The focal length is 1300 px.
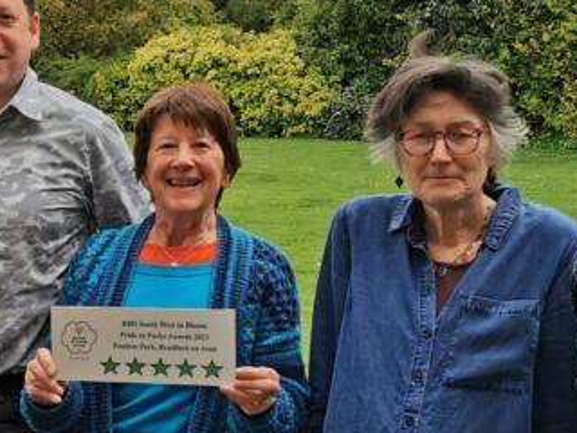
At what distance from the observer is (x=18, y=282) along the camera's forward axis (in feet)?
9.67

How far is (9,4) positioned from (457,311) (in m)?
1.30

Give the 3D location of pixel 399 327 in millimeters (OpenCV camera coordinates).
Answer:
(209, 214, 2532)

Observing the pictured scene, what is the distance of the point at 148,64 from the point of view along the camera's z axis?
72.5 ft

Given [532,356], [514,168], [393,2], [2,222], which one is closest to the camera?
[532,356]

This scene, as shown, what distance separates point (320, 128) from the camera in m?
20.7

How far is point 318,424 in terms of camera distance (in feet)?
8.83

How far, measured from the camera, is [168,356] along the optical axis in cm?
250

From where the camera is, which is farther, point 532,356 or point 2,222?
point 2,222

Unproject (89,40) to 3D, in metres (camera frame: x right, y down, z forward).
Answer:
(-3.95, -3.49, 25.64)

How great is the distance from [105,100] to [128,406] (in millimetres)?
20116

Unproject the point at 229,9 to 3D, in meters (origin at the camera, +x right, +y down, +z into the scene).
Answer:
(-1.45, -4.97, 31.65)

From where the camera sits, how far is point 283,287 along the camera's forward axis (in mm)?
2710

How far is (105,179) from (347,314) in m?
0.76

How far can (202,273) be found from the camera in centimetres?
272

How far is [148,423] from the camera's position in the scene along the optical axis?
2655mm

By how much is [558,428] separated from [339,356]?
43cm

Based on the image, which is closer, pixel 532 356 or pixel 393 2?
pixel 532 356

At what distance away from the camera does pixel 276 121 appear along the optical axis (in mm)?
20805

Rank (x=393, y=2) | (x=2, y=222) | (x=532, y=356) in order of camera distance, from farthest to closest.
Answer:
(x=393, y=2)
(x=2, y=222)
(x=532, y=356)

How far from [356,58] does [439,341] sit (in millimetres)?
19053

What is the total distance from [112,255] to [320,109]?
58.7 feet

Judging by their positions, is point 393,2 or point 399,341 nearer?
point 399,341
